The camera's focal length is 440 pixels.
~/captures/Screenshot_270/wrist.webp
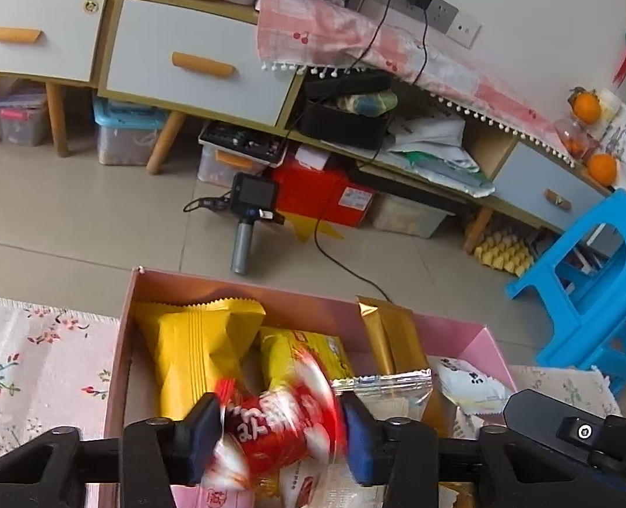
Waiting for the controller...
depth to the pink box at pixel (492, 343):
0.295 meters
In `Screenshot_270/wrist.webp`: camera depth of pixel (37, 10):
0.608 meters
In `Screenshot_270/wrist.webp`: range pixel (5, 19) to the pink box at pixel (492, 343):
0.944 meters
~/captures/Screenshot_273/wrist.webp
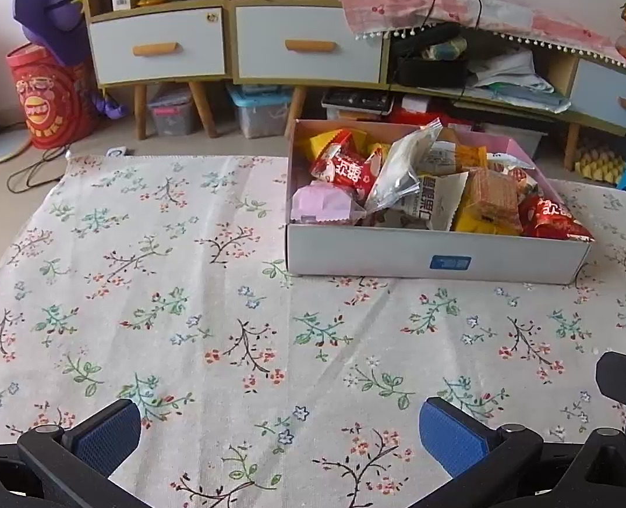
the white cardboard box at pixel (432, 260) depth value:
0.318 meters
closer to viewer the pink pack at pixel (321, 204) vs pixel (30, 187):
The pink pack at pixel (321, 204)
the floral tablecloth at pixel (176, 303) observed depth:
0.307 meters
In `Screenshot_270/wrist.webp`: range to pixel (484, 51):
1.077 meters
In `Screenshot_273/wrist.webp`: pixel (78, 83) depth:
1.133 meters
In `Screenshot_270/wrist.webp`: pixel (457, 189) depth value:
0.982 meters
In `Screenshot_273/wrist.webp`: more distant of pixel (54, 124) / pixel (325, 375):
Pixel (54, 124)
